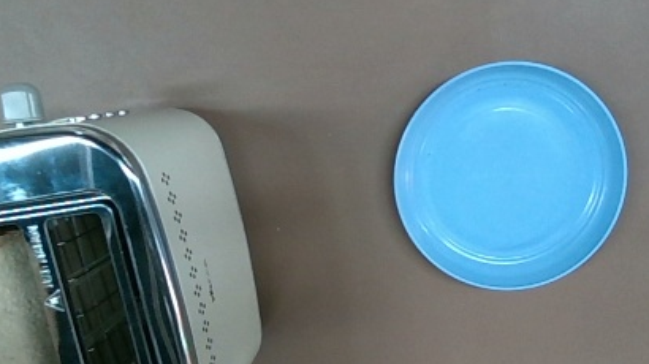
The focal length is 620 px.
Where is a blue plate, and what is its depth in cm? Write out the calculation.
Location: (510, 178)
Edges: (394, 175), (626, 175)
Size in pixels = 626 − 394 = 232 px
Real size ≈ 20.0 cm
Distance from the camera = focal length × real size ÷ size in pixels = 620 × 20.0 ÷ 232 = 53.4 cm
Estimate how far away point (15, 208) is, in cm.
37.3
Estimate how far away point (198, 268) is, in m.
0.429
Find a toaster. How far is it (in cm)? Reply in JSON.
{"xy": [121, 200], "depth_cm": 37.3}
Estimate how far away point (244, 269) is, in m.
0.529
